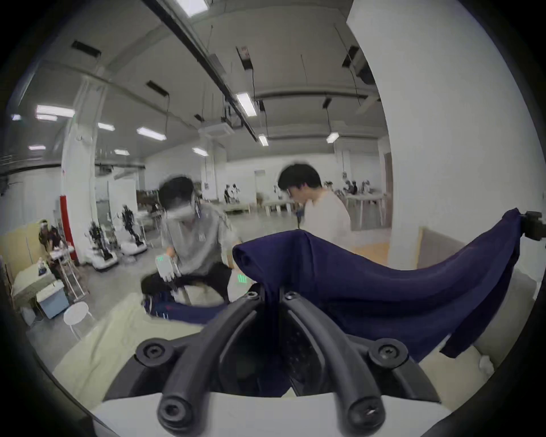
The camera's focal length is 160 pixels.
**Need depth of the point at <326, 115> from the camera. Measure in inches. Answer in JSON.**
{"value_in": 291.0}

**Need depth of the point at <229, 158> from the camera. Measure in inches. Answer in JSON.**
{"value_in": 328.3}

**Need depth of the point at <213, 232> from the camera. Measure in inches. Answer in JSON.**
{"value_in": 42.2}

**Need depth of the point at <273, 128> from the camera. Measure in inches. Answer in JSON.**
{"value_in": 322.6}

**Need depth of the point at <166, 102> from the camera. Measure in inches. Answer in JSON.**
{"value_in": 177.3}

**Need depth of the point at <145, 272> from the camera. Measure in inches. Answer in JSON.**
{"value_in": 81.3}

